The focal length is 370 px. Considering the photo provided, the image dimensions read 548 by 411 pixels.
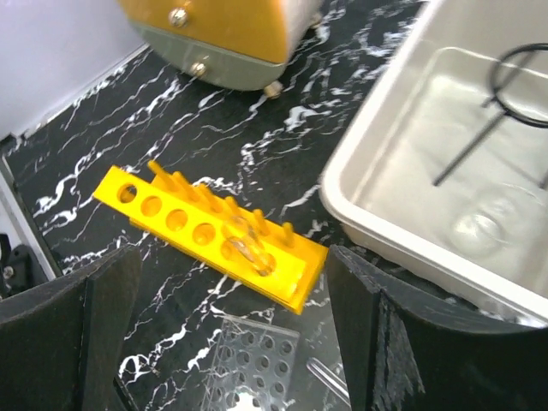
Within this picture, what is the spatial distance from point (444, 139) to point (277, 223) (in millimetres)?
217

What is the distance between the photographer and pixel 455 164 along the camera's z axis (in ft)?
1.261

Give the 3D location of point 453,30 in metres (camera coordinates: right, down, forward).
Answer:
(0.193, -0.189, 0.412)

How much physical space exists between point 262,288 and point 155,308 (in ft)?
0.534

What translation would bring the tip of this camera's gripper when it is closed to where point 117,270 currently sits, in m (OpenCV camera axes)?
(-0.035, 0.002, -0.028)

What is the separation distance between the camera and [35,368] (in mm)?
72

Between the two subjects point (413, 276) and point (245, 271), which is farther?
point (413, 276)

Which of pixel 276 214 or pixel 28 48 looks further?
pixel 28 48

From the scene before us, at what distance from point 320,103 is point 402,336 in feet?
1.432

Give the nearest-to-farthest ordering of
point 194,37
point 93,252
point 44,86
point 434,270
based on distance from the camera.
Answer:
1. point 434,270
2. point 194,37
3. point 93,252
4. point 44,86

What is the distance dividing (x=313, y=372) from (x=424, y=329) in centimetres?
33.4

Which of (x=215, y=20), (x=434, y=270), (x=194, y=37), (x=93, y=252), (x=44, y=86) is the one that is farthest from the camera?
(x=44, y=86)

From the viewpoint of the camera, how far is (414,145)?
44.4 centimetres

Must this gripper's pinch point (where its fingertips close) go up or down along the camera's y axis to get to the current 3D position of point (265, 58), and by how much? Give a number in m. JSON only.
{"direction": "up", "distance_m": 0.174}

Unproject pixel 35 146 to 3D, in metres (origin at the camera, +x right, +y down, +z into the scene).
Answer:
(-0.350, -0.086, 0.521)

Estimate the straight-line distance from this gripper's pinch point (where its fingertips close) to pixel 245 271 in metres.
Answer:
0.183

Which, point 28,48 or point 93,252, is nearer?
point 93,252

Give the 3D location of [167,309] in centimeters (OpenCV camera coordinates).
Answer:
(-12.2, 11.8, 41.4)

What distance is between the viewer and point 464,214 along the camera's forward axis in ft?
1.342

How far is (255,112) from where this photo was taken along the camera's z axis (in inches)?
19.31

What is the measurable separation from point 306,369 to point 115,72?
491 millimetres

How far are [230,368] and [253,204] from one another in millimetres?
184

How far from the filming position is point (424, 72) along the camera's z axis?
17.19 inches

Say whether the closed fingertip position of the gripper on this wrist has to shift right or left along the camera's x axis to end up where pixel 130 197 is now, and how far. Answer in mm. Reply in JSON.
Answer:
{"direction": "left", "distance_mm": 136}

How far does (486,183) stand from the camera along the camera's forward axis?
418 millimetres

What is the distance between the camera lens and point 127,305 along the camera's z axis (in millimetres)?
130

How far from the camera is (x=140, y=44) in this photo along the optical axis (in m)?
0.589
